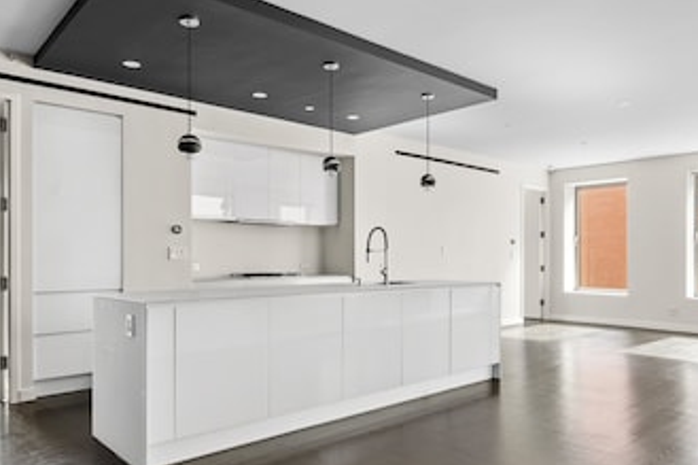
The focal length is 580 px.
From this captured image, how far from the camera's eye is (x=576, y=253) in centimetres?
1023

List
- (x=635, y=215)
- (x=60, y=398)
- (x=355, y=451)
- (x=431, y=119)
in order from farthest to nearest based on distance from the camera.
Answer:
1. (x=635, y=215)
2. (x=431, y=119)
3. (x=60, y=398)
4. (x=355, y=451)

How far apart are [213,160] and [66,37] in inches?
84.7

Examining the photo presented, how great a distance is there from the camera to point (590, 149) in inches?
338

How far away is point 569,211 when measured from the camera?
33.5 feet

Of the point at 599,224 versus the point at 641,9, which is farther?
the point at 599,224

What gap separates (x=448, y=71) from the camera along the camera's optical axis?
204 inches

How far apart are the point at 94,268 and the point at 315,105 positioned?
2599mm

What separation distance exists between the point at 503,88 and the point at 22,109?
13.9ft

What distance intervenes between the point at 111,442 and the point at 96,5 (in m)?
2.68

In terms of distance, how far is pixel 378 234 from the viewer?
7.73 metres

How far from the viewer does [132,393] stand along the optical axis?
11.0 ft

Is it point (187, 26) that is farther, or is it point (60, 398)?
point (60, 398)

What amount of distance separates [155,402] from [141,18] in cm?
243

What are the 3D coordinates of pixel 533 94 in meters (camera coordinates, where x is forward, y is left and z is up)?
(5.83, -1.89, 1.39)

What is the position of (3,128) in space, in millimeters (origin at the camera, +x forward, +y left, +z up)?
(5141, 2808, 840)

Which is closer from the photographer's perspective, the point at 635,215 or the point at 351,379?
the point at 351,379

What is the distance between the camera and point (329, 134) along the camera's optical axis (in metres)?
7.25

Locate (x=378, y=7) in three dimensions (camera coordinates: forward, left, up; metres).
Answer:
(3.94, -0.22, 1.49)

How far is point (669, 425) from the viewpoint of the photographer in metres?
3.80

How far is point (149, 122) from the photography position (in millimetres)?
5820

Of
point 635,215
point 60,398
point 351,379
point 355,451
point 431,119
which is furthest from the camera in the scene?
point 635,215

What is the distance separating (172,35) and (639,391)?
4.66 meters
